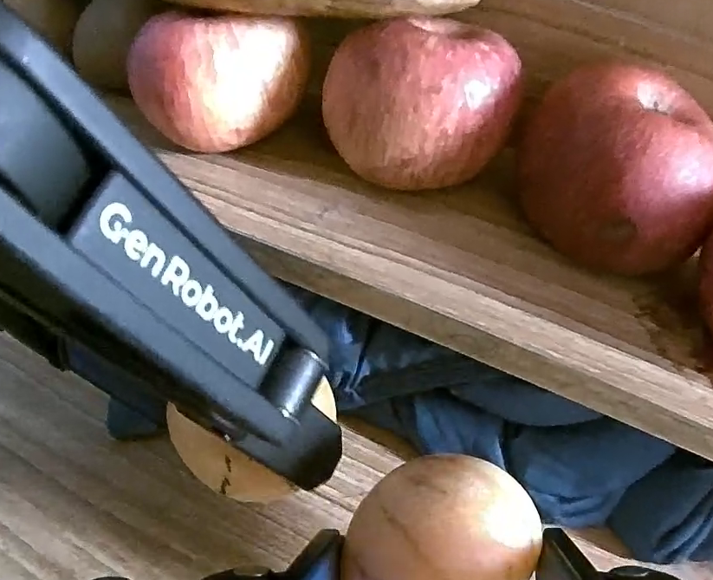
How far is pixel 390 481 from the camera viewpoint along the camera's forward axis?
133 millimetres

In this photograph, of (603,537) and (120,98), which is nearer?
(603,537)

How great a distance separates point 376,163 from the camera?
20.8cm

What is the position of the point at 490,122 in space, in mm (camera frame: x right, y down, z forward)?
(41, -54, 199)

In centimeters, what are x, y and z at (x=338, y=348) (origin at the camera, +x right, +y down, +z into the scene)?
(-0.6, 1.9, 21.0)

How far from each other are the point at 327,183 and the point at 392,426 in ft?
0.293

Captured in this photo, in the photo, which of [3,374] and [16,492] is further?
[3,374]

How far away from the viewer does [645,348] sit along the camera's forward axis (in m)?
0.176

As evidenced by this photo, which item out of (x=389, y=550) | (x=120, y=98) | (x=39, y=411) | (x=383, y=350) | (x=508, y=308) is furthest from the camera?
(x=120, y=98)

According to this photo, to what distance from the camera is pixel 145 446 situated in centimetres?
21.9

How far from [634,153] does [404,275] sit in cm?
7.7

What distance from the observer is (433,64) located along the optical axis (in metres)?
0.190

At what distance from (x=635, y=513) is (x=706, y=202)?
10.5cm

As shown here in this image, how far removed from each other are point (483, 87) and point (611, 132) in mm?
42

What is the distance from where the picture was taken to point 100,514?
197 millimetres

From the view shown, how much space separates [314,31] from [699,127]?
0.136 m

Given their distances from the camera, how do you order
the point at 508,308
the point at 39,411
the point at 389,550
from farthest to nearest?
1. the point at 39,411
2. the point at 508,308
3. the point at 389,550

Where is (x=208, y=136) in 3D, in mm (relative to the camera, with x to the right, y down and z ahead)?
(-53, -55, 224)

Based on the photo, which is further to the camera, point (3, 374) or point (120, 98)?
point (120, 98)

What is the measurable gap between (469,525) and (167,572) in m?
0.113

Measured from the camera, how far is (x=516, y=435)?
0.674ft

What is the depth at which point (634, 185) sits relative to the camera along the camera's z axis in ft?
0.560

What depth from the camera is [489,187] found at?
0.233 m
